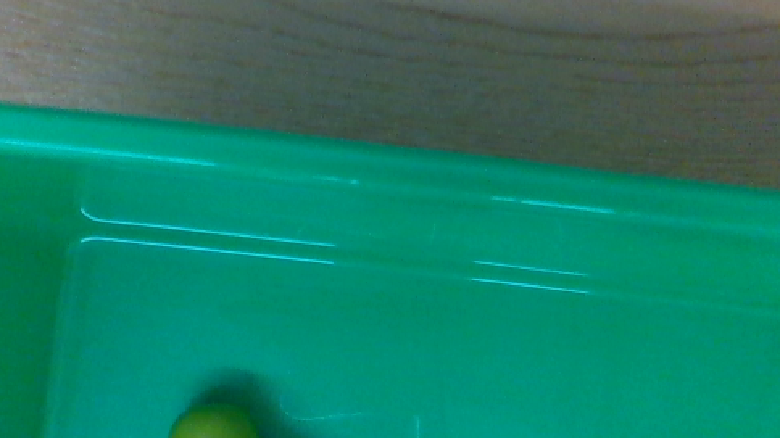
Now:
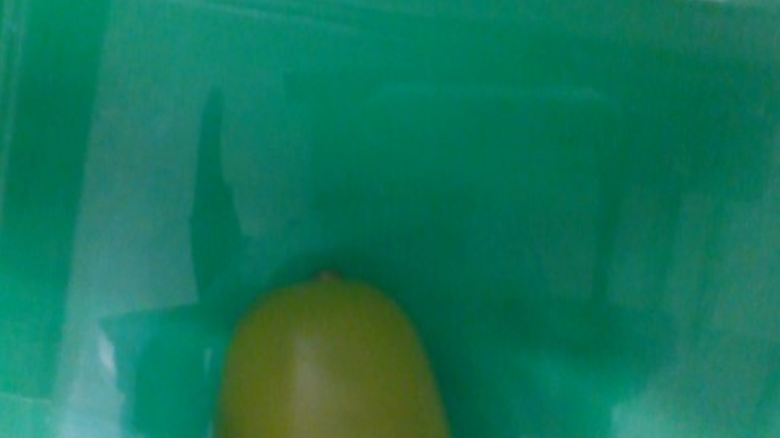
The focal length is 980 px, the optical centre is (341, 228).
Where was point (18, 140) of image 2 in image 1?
[67, 348]
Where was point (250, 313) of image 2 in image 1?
[178, 423]
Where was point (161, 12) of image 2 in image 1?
[134, 285]
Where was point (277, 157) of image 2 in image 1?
[190, 349]
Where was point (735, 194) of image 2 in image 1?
[399, 355]
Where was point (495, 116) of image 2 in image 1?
[289, 325]
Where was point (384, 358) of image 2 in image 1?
out of view
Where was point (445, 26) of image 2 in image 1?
[264, 286]
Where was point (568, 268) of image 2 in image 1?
[327, 393]
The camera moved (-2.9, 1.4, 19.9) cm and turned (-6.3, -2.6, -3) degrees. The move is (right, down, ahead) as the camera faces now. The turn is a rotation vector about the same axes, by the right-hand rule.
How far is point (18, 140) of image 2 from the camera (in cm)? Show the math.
Same point in image 1: (67, 348)
Lens distortion: small
Without the rotation = (67, 348) rotated by (6.3, 2.6, 3) degrees = (113, 226)
Shift in x = 113 - 18 = 95 px
Pixels from centre = 113 - 341 = -228 px
Depth = (focal length * move right - pixels from centre * move ahead) / shift = (980 * (-2.9) - (-228) * 19.9) / 95 = (-2842 - (-4537.2)) / 95 = 1695.2 / 95 = 17.8 cm
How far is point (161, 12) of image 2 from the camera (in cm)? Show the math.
Same point in image 1: (134, 285)
Lens distortion: small
Without the rotation = (134, 285) rotated by (6.3, 2.6, 3) degrees = (180, 167)
Shift in y = 167 - 12 = 155 px
Pixels from centre = 167 - 228 = -61 px
Depth = (focal length * move down - pixels from centre * move ahead) / shift = (980 * 1.4 - (-61) * 19.9) / 155 = (1372 - (-1213.9)) / 155 = 2585.9 / 155 = 16.7 cm
